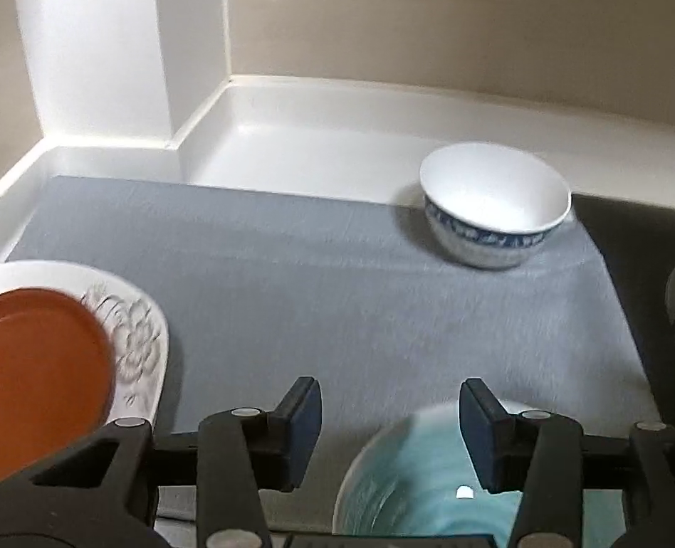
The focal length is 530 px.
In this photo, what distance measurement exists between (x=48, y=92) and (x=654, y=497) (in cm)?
52.3

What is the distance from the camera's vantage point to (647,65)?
467 mm

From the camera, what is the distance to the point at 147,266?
0.392m

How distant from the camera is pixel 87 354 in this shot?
1.010 ft

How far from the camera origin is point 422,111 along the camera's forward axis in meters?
0.537

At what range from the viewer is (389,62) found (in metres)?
0.521

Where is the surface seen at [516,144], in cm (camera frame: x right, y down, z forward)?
(19.0, -14.0, 54.0)

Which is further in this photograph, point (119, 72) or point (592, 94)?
point (592, 94)

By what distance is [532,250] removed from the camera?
1.236ft

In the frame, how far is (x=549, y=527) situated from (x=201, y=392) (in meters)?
0.282

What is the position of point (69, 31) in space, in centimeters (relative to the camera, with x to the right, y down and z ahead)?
(-23.8, -20.5, 38.6)

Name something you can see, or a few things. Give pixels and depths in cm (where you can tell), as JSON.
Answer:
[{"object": "white flowered plate", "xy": [137, 341], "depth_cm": 30.8}, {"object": "white desk", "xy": [337, 135], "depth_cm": 56.0}, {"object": "brown plate", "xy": [13, 381], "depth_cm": 29.5}, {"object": "blue band", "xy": [495, 238]}, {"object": "turquoise bowl", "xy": [415, 477]}, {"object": "grey mat", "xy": [337, 299], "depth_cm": 37.5}]

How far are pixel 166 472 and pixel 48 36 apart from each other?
0.446 metres

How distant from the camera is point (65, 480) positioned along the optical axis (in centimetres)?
7.8

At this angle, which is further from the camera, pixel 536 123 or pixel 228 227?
pixel 536 123

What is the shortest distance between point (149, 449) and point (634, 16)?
0.562m

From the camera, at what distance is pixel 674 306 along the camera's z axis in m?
0.366
